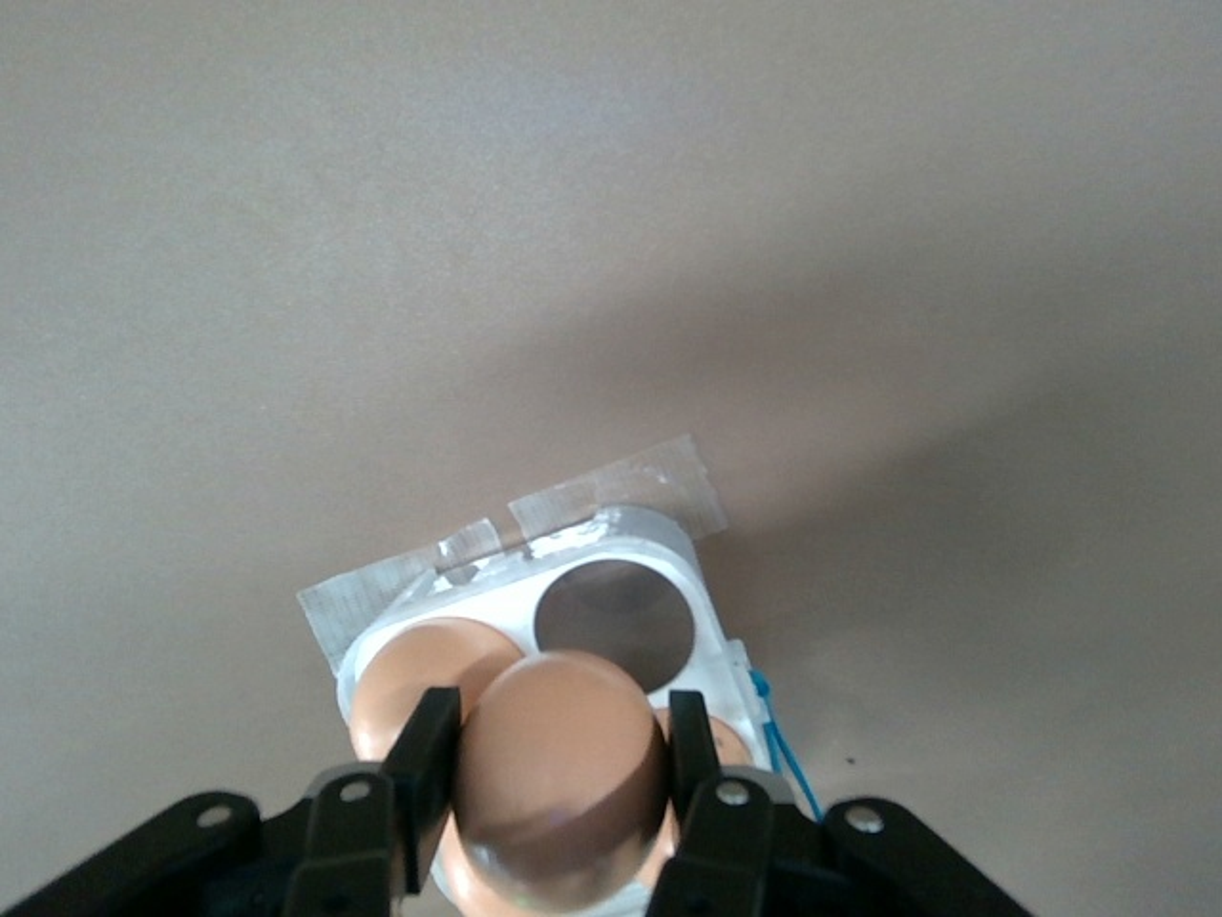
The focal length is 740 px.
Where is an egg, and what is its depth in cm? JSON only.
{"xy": [461, 654], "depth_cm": 17.6}
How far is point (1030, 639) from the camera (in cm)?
21.9
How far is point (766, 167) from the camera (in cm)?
19.2
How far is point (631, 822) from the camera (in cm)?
13.3
